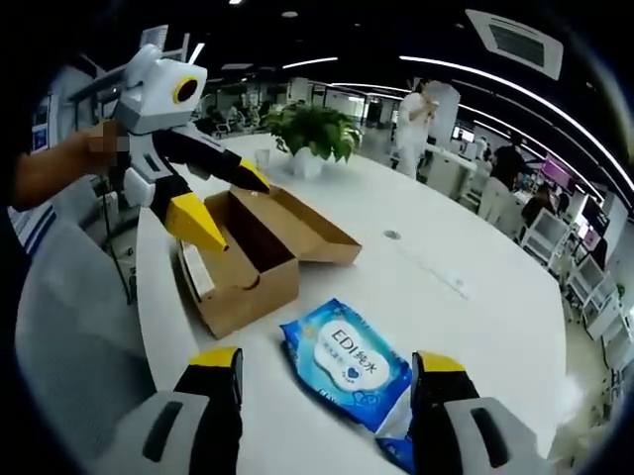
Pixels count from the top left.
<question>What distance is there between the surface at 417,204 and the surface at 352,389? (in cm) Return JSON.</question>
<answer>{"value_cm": 70.7}</answer>
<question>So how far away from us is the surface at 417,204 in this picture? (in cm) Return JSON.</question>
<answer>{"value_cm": 73.5}</answer>
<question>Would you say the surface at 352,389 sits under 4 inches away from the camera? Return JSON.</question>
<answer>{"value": false}</answer>
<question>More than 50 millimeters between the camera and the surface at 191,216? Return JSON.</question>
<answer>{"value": true}</answer>
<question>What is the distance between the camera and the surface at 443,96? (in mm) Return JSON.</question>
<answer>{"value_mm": 3469}</answer>
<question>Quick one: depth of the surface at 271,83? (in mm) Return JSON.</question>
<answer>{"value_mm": 4424}</answer>
